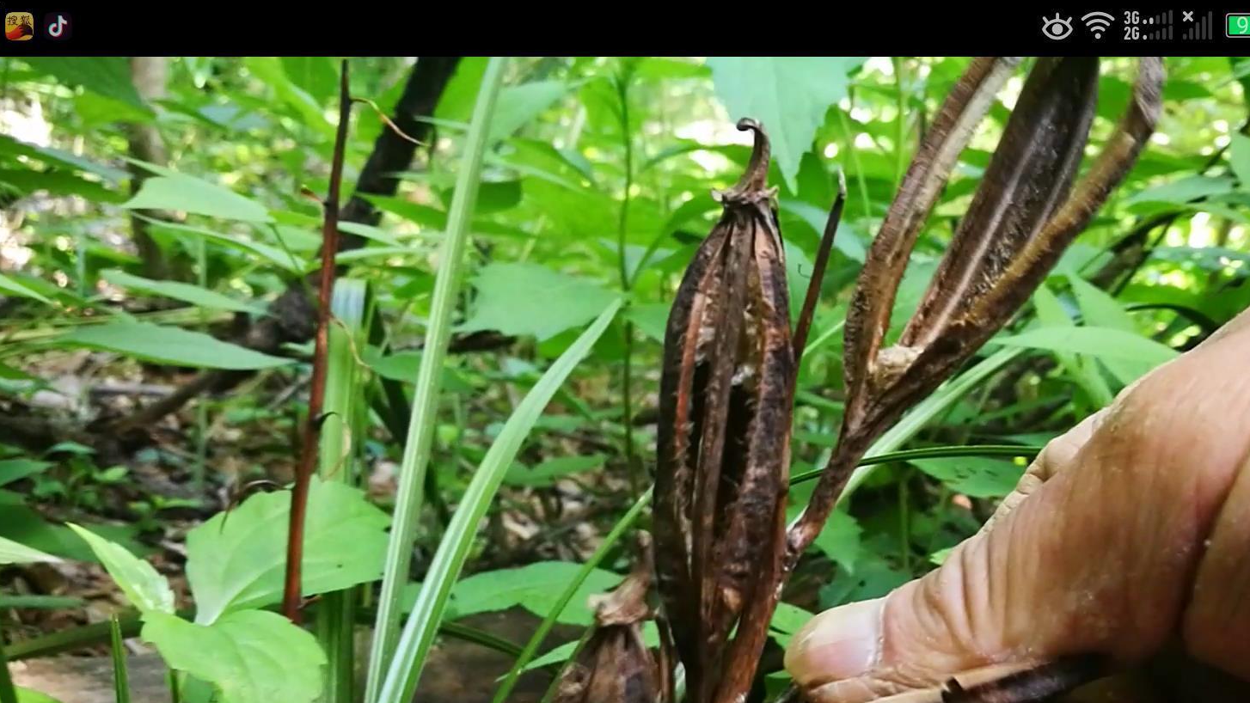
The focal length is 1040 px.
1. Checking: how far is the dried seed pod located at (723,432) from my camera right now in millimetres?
144 mm
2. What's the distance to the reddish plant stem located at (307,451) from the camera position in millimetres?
211 mm
